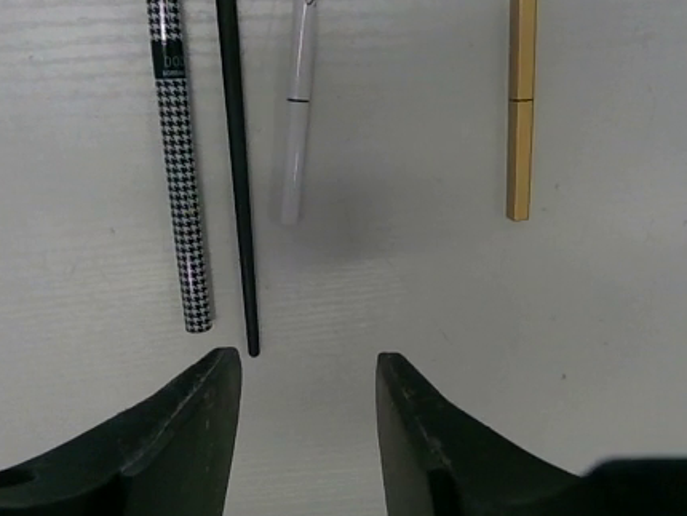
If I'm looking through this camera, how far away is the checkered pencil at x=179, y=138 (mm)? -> 193 millimeters
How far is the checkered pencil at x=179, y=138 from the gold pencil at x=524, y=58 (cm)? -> 11.0 centimeters
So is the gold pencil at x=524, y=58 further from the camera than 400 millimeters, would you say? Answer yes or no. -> No
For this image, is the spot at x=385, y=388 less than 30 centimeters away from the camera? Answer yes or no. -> Yes
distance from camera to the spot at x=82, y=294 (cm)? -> 21.1 centimeters
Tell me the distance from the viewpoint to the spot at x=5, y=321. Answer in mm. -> 211 millimeters
